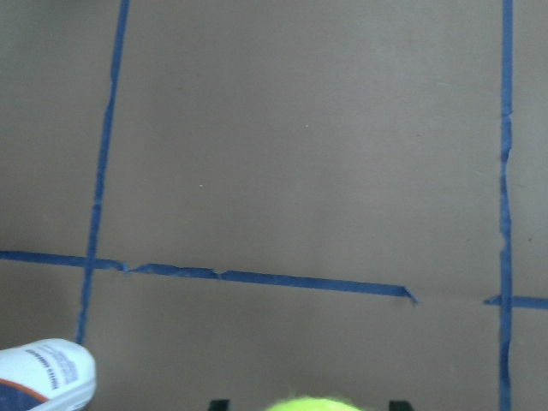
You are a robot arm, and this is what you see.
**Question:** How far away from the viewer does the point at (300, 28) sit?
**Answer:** Roughly 41.2cm.

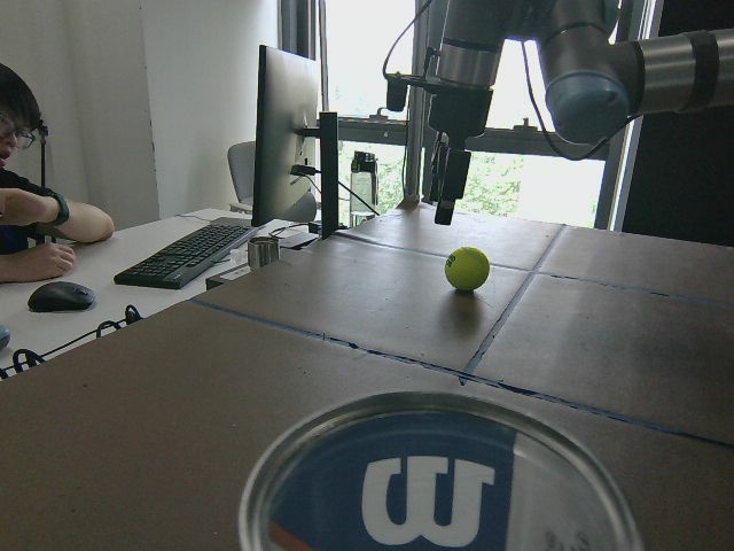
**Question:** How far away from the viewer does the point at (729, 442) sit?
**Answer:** Roughly 47.4cm.

